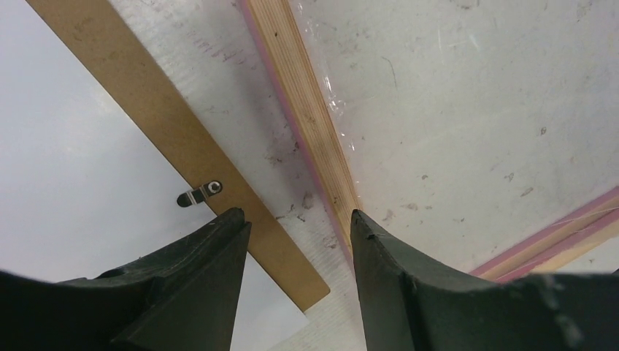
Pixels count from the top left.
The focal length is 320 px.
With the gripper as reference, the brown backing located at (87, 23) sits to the left.
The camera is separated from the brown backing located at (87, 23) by 124 mm.
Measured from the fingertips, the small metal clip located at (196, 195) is 52 mm away.
